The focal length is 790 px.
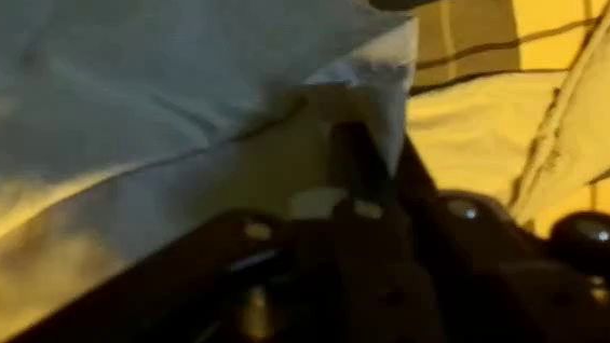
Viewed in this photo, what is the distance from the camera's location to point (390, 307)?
9.9cm

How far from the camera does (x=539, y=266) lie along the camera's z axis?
11.0 cm

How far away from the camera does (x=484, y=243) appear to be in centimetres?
12.3

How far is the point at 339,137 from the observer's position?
6.34 inches

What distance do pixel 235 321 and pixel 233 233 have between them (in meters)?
0.014

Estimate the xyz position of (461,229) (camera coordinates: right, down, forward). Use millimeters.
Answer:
(24, 9, 127)

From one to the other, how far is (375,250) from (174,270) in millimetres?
29

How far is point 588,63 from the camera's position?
0.920 metres

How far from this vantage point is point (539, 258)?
0.376 ft

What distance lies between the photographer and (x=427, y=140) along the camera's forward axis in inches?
37.77

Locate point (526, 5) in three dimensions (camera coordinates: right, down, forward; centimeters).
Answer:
(23.6, -18.0, 87.1)

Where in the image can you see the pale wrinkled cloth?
(160,18)

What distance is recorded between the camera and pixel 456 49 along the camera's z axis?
0.888 metres
